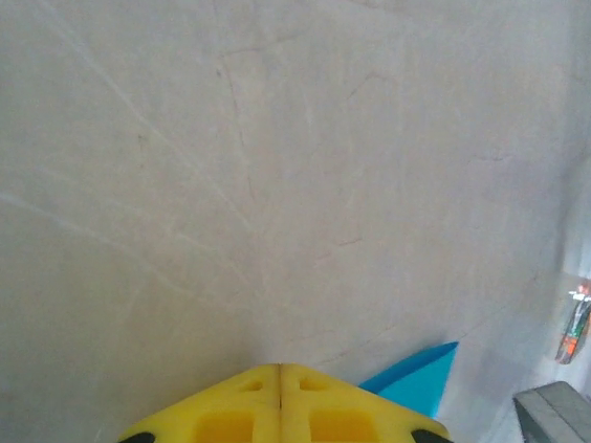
Query: Find the depth of the paper at <421, 379>. Give it in mm. Roughly is fine. Answer in a sentence.
Result: The range from the camera to the paper at <421, 379> is 152 mm.
Query: What's the camera depth reading for point <410, 144>? Give it in mm. Roughly is fine. Answer in a sentence.
Result: Point <410, 144> is at a depth of 118 mm.
Query: For this image, determine the depth of point <239, 119>. Give it in mm. Roughly is fine. Answer in a sentence.
Result: The distance between the camera and point <239, 119> comes out to 75 mm.
